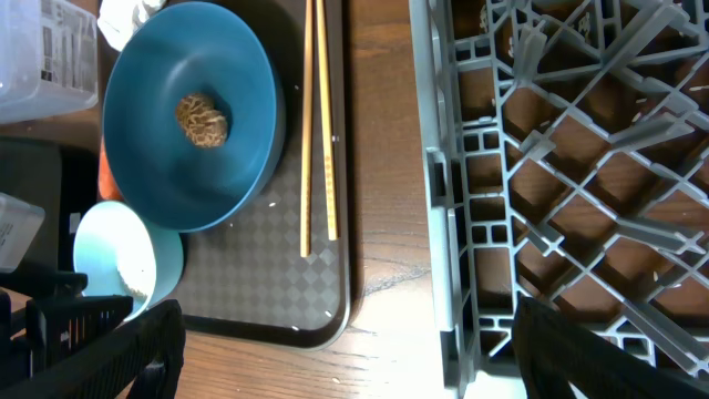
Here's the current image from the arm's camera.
Quick sanity check: the blue plate @ column 155, row 166 more than 0.5m out from the camera? (yes/no)

No

Depth reading at pixel column 89, row 371? Reply in plain English.

0.066m from the camera.

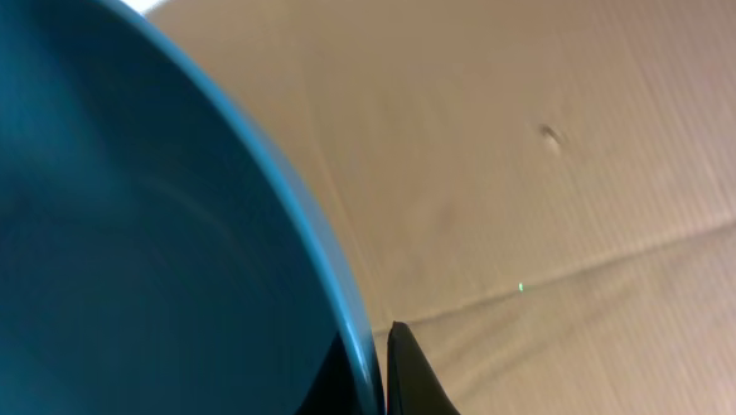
Quick sanity check: pixel column 429, row 386 more than 0.033m out from the camera? (yes/no)

Yes

Depth reading at pixel column 545, row 324? Reply in plain English.

0.350m from the camera.

